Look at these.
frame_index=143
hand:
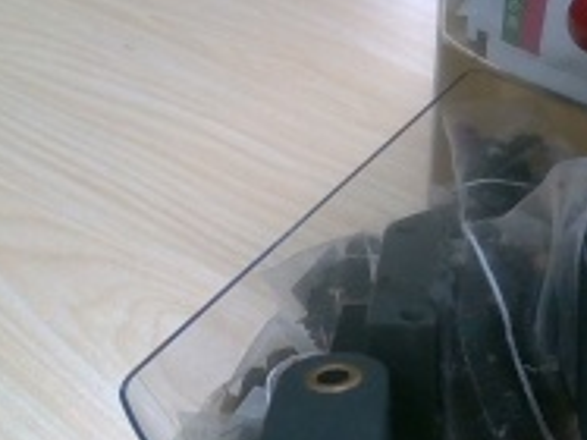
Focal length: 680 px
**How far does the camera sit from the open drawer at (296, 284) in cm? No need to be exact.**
20 centimeters.

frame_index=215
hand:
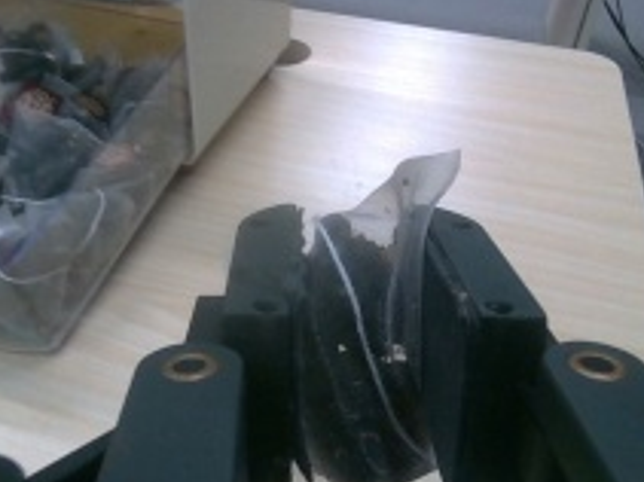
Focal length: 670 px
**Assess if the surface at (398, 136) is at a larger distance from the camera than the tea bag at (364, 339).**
Yep.

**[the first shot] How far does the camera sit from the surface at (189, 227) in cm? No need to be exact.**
32 centimeters.

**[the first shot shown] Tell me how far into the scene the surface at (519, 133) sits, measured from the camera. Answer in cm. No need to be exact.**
21 centimeters.

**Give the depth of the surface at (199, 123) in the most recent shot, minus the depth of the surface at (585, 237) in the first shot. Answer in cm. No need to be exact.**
25 centimeters.

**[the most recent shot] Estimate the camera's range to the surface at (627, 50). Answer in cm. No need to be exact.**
183 centimeters.

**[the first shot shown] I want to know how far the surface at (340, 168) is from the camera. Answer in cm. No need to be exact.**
34 centimeters.

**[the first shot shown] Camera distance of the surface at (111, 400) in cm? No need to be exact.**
25 centimeters.

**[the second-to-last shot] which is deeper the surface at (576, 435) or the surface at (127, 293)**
The surface at (127, 293).

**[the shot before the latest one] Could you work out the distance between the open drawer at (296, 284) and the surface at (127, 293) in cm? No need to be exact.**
11 centimeters.

